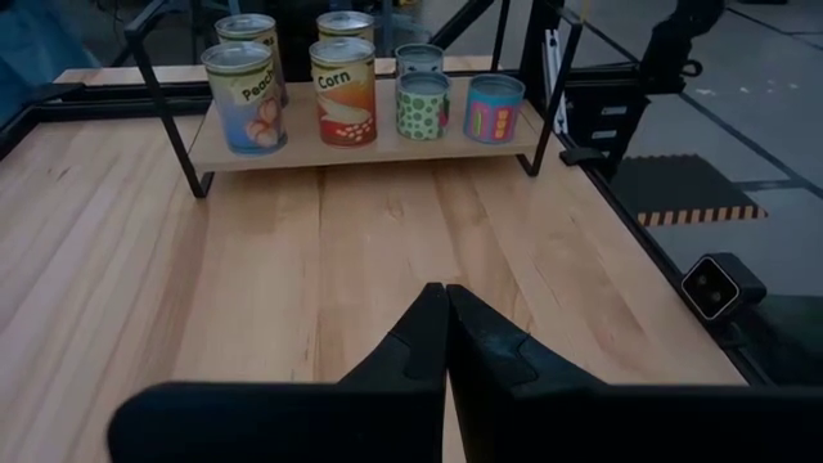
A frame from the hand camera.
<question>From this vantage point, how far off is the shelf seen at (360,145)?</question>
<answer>Maybe 0.480m.</answer>
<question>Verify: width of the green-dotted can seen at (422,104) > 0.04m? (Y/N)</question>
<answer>Y</answer>
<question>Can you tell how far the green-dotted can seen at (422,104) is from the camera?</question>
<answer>I'd say 0.469m.</answer>
